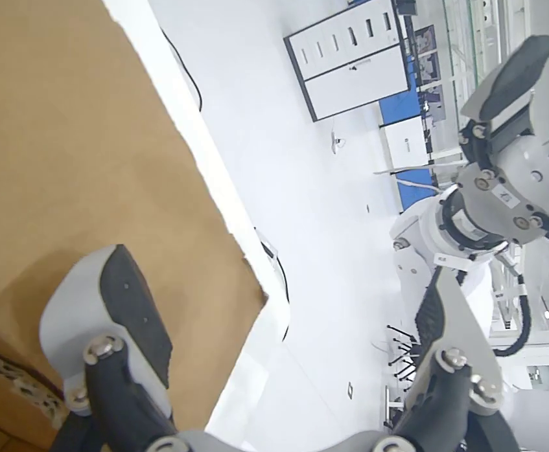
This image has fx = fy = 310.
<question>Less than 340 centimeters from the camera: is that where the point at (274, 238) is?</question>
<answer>Yes.</answer>
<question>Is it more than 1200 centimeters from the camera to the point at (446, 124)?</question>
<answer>No.</answer>
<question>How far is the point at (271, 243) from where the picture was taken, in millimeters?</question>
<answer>1908 millimeters.</answer>
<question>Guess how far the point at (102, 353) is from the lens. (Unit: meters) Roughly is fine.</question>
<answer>0.07 meters.</answer>
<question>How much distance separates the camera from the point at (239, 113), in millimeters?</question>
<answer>1805 millimeters.</answer>
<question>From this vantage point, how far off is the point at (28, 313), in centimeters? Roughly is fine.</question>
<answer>9 centimeters.</answer>
